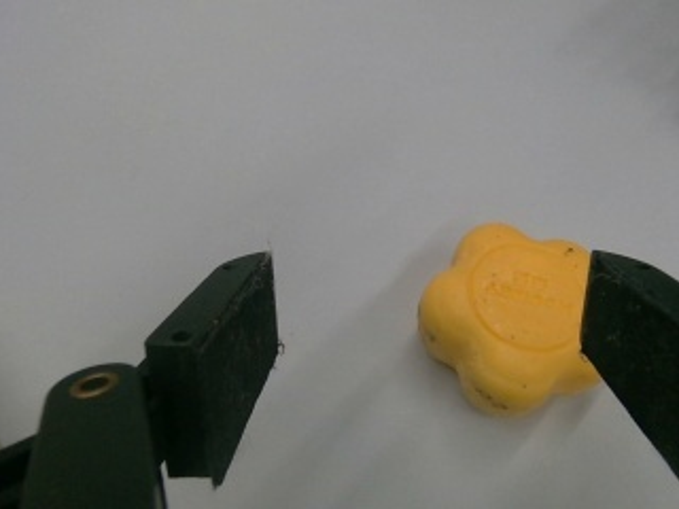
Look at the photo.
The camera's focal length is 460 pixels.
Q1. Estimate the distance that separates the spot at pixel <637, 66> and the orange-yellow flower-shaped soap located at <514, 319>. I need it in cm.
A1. That's roughly 21.1 centimetres.

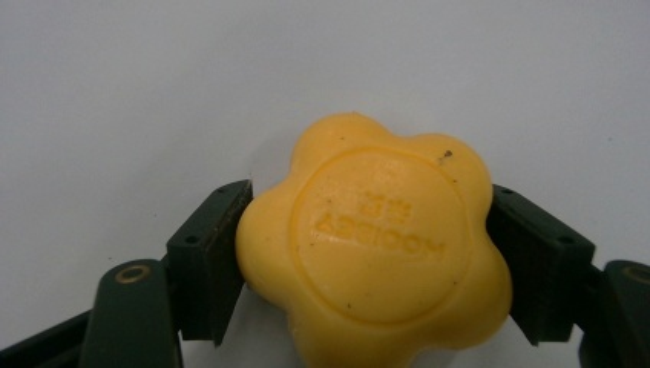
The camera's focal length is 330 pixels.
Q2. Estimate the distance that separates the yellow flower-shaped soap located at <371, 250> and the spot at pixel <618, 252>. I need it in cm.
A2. That's roughly 9.3 centimetres.

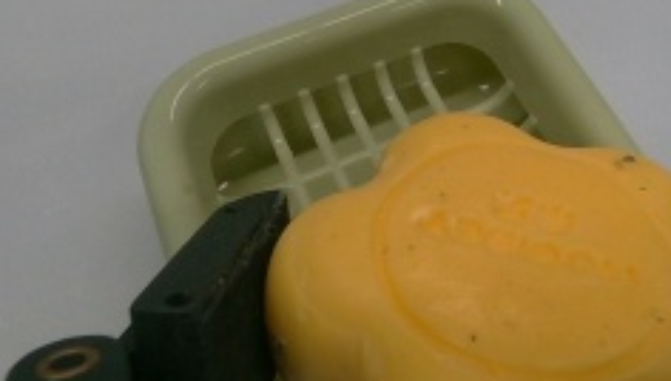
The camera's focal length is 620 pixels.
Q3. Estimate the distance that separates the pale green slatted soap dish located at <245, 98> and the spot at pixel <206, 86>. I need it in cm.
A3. That's roughly 0.8 centimetres.

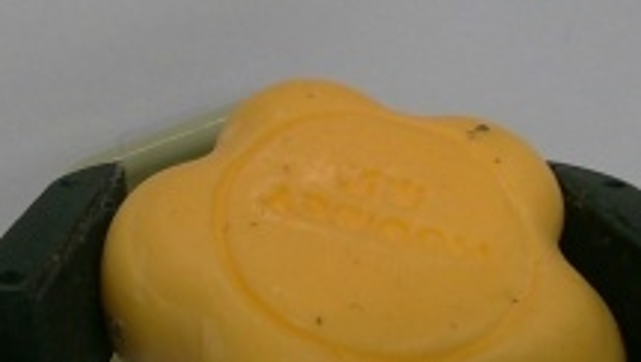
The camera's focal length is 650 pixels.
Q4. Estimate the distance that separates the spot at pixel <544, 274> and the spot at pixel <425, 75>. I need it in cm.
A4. That's roughly 14.4 centimetres.

